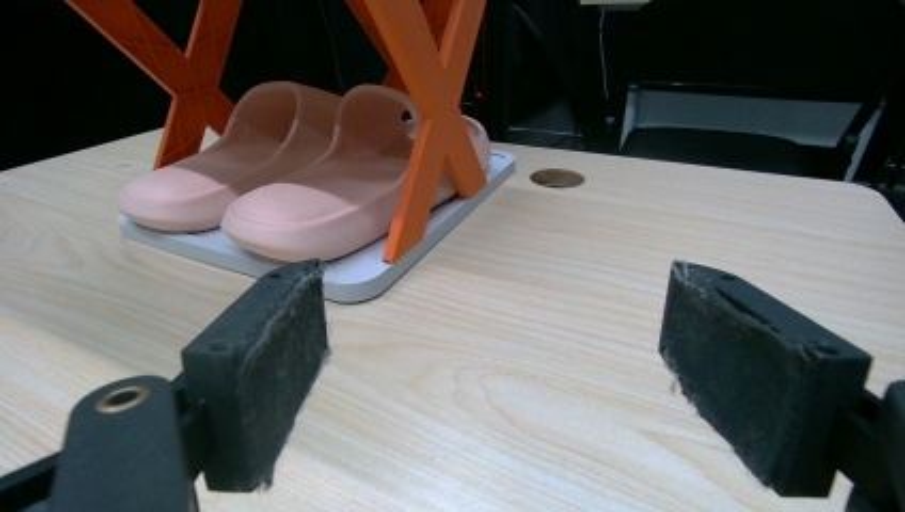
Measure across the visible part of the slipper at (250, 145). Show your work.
Real size ~ 17.3 cm
Endpoints: (139, 223), (329, 92)
Apparent size = sqrt((329 - 139)**2 + (223 - 92)**2) = 231 px
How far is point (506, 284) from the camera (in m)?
0.276
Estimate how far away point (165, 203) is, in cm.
31.5
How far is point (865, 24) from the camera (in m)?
0.718
